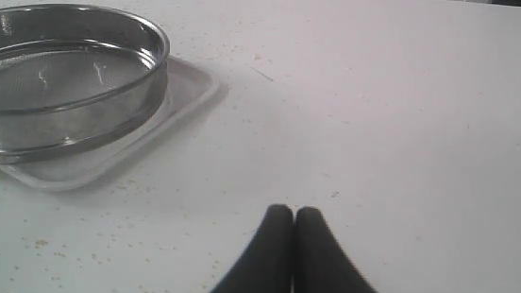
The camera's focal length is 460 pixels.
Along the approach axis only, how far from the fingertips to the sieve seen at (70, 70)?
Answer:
352mm.
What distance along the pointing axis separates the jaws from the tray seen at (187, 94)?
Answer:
337mm.
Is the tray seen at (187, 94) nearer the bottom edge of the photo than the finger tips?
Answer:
No.
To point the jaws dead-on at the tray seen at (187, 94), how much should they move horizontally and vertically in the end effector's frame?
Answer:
Left 101mm / down 68mm.
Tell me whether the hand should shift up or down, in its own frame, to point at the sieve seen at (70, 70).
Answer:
Down.
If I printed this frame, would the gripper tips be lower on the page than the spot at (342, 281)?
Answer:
No.
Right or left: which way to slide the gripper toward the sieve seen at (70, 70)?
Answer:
Left.
